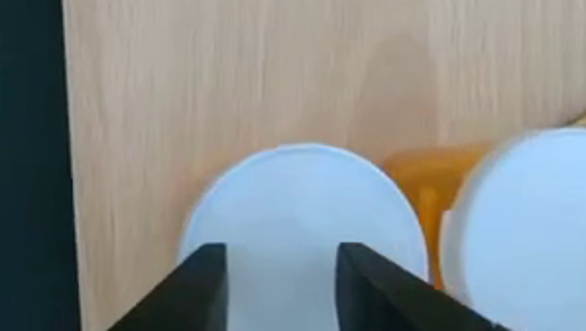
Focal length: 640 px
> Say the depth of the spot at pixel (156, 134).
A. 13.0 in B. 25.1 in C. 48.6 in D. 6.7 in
D. 6.7 in
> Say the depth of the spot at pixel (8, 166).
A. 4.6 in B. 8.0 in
B. 8.0 in
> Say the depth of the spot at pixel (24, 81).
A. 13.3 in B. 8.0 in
B. 8.0 in
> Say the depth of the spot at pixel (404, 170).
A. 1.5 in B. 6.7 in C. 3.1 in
B. 6.7 in
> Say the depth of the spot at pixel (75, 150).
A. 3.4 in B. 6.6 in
B. 6.6 in
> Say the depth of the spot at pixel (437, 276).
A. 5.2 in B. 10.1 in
A. 5.2 in
